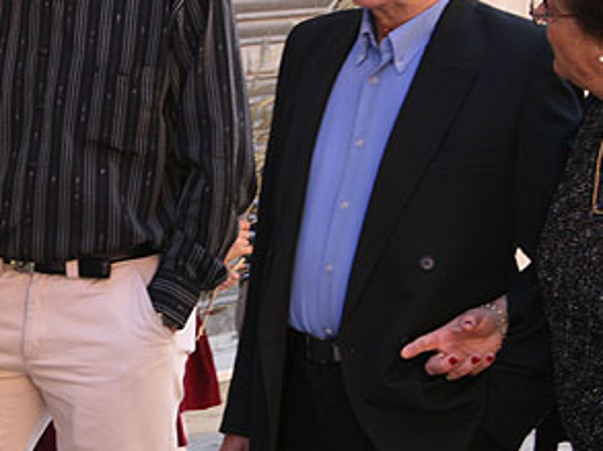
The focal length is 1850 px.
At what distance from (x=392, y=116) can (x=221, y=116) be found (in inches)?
27.1

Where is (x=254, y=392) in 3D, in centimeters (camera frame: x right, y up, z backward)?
(-10, -35, -393)

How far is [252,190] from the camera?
14.6ft

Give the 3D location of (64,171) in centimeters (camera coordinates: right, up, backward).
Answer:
(-55, 13, -430)

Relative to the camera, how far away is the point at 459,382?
12.1 feet

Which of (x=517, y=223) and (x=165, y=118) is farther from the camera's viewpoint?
(x=165, y=118)

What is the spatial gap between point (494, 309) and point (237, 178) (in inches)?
37.1

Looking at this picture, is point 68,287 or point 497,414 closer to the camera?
point 497,414

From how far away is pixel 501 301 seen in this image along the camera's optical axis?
3634mm

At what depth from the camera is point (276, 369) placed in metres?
3.79

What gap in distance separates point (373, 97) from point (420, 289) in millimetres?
417

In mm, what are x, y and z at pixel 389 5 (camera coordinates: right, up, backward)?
(177, 443, -3736)

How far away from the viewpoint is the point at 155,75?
14.2 ft

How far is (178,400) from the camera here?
4502 millimetres

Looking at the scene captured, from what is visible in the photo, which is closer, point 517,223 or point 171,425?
point 517,223

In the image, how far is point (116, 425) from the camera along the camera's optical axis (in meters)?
4.33

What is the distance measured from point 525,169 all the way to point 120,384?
122 cm

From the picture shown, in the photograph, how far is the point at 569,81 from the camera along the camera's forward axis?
3.57m

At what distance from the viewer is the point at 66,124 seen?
4.33 meters

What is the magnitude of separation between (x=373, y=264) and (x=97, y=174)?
36.5 inches

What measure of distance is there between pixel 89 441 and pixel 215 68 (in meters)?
0.93
